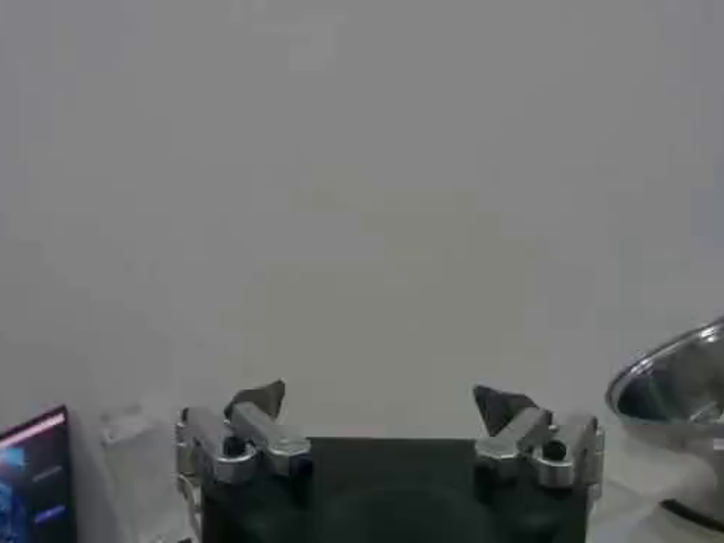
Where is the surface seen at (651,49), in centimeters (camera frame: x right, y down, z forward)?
(39.9, -30.6, 67.1)

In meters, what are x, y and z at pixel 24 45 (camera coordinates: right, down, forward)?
(-0.502, -0.336, 0.712)

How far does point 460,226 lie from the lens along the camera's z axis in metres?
0.67

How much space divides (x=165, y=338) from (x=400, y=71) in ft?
1.69

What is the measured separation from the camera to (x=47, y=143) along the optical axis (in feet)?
2.37

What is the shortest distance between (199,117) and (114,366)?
399 millimetres

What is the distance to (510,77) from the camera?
26.26 inches

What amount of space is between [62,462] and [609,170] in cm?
92.0

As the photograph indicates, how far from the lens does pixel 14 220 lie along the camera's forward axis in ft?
2.43

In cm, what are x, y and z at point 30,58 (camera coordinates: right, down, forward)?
(-49.5, -31.7, 71.3)

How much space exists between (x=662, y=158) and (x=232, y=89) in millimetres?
605

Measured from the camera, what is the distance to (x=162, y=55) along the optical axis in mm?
694

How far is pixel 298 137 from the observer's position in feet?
2.24

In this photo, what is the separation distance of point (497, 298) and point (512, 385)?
0.12 m

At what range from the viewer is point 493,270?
0.67m

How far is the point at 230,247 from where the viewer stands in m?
0.70

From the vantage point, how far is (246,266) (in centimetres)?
70.2

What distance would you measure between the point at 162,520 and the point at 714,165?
3.051 ft
